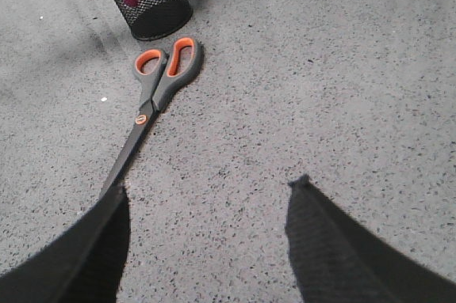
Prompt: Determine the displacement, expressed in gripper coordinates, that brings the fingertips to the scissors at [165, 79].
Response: Left by 4.3cm, down by 3.9cm and forward by 27.2cm.

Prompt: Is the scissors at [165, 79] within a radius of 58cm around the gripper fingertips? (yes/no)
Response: Yes.

